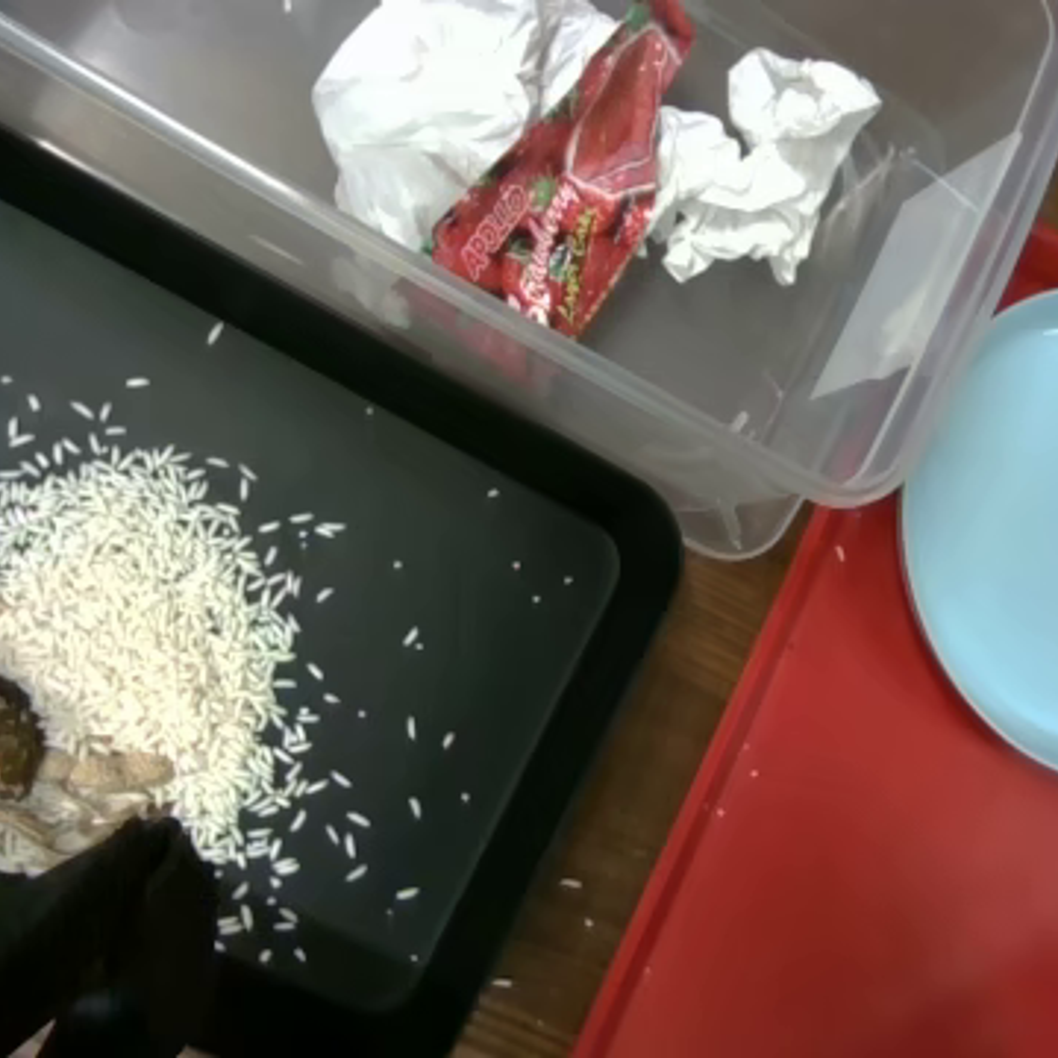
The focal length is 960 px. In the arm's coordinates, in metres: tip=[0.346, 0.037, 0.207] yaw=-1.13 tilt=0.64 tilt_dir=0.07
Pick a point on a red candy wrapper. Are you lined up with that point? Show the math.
Red candy wrapper: pixel (539, 236)
Where the gripper would land if lowered straight down: (489, 723)
Gap right in the picture ≈ 0.007 m
Gap up in the picture ≈ 0.151 m
Picture right, in the arm's axes = (cos(yaw), sin(yaw)) = (cos(-1.13), sin(-1.13)) = (0.427, -0.904)
Picture up, in the arm's axes = (-sin(yaw), cos(yaw)) = (0.904, 0.427)
Move = gap right · picture right + gap up · picture up = 0.007 · (0.427, -0.904) + 0.151 · (0.904, 0.427) = (0.139, 0.058) m
Target = tip + move = (0.346, 0.037) + (0.139, 0.058) = (0.485, 0.095) m
Distance to move = √(0.139² + 0.058²) = 0.151 m
Lined up (within 0.02 m)? 0.151 ≥ 0.02, so no
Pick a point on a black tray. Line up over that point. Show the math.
Black tray: pixel (506, 548)
Where the gripper would land if lowered straight down: (489, 723)
Gap right in the picture ≈ 0.003 m
Gap up in the picture ≈ 0.056 m
Picture right, in the arm's axes = (cos(yaw), sin(yaw)) = (cos(-1.13), sin(-1.13)) = (0.427, -0.904)
Picture up, in the arm's axes = (-sin(yaw), cos(yaw)) = (0.904, 0.427)
Move = gap right · picture right + gap up · picture up = 0.003 · (0.427, -0.904) + 0.056 · (0.904, 0.427) = (0.052, 0.021) m
Target = tip + move = (0.346, 0.037) + (0.052, 0.021) = (0.398, 0.058) m
Distance to move = √(0.052² + 0.021²) = 0.056 m
Lined up already (within 0.02 m)? 0.056 ≥ 0.02, so no
